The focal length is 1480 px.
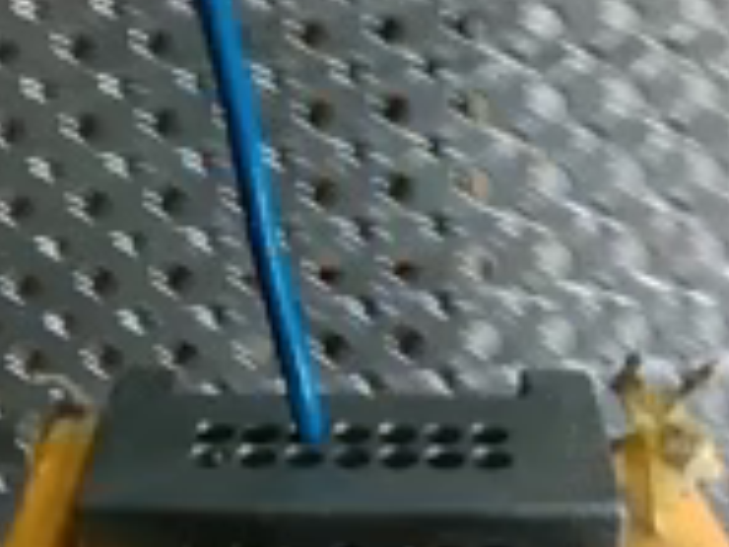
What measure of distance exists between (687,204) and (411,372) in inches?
3.39

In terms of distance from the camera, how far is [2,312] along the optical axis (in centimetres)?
39.6

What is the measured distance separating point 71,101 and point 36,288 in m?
0.051

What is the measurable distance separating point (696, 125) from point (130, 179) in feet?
0.496

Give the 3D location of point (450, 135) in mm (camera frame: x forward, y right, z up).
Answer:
(401, 23, 37)

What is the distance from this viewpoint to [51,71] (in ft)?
1.317

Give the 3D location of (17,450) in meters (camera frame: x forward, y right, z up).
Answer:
(0.393, -0.093, -0.047)

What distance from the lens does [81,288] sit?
399mm

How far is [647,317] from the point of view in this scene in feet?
1.315

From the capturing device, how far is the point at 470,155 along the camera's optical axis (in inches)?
15.78

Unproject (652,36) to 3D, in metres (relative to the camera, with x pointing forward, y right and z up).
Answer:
(0.399, 0.076, 0.062)

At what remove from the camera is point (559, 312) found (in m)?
0.402

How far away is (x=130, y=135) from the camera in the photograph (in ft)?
1.312

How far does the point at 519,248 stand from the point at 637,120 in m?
0.046

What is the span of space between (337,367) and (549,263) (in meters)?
0.064

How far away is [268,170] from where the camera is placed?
400mm

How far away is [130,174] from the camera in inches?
15.73
